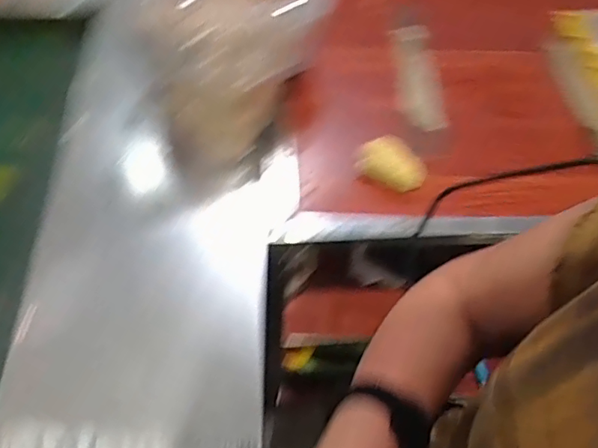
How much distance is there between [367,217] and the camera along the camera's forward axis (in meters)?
0.674

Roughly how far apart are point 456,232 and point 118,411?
17.00 inches

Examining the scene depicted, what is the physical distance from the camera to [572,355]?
28.2 cm

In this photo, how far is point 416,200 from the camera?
71.8cm

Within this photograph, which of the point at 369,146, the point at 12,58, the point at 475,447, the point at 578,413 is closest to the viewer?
the point at 578,413

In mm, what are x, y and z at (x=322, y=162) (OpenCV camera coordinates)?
(33, -86, 780)

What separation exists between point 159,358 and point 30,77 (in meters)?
0.646

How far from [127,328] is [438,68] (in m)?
0.576

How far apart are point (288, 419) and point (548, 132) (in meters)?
0.831

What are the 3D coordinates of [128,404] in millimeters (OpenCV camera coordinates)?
(-176, 186, 573)

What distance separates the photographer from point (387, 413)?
1.037 feet

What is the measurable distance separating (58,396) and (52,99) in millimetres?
634

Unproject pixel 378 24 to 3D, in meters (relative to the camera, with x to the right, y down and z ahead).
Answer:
(0.125, -0.315, 0.874)

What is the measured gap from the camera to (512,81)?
78.3 cm

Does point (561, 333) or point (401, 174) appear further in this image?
point (401, 174)

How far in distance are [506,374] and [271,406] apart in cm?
101.2

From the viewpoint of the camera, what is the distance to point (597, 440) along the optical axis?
0.262m

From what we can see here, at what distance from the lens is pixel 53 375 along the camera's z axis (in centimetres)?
58.1

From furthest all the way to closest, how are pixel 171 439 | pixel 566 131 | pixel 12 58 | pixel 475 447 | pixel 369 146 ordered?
1. pixel 12 58
2. pixel 566 131
3. pixel 369 146
4. pixel 171 439
5. pixel 475 447

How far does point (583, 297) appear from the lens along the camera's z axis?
11.09 inches

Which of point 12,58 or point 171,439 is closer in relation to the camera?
point 171,439

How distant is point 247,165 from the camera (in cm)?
76.1

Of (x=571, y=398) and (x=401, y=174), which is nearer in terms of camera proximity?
(x=571, y=398)
